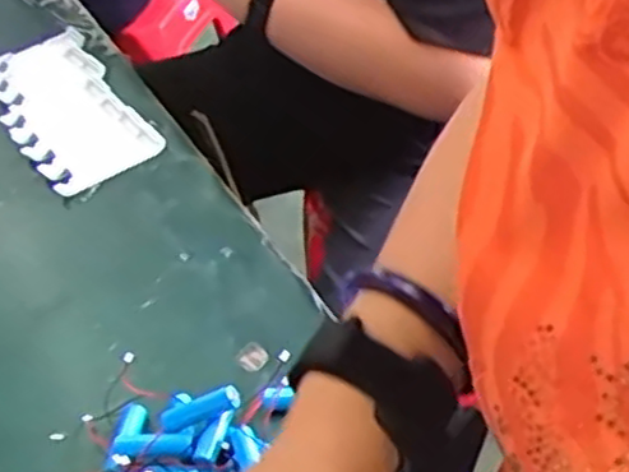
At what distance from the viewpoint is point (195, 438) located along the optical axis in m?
0.509

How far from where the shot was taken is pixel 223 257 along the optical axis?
2.168 feet

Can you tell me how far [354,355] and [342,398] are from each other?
1.8 centimetres

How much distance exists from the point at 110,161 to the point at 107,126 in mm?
56

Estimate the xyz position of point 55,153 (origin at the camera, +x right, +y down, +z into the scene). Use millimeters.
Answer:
(-229, -73, 763)

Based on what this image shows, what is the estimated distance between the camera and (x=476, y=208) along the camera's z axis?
23.2 centimetres

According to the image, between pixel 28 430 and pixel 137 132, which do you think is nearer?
pixel 28 430

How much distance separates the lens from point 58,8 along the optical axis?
101.5cm

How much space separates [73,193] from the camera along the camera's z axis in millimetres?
744

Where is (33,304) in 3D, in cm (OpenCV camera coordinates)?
(-21.2, 5.2, 65.2)

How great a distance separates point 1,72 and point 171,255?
34.1 centimetres

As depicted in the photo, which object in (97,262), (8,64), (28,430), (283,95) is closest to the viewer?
(28,430)

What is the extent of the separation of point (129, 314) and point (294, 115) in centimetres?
58.2

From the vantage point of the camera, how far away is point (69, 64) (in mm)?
896

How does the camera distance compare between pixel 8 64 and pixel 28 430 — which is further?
pixel 8 64

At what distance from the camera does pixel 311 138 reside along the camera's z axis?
1176 mm

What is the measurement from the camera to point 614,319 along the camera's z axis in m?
0.194

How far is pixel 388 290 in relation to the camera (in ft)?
1.105

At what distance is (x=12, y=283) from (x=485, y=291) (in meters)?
0.529

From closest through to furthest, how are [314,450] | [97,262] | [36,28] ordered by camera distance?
[314,450], [97,262], [36,28]

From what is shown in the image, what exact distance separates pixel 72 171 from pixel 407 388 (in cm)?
50.3

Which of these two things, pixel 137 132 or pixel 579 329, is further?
pixel 137 132

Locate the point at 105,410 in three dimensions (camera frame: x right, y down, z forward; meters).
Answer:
(-0.133, 0.111, 0.549)
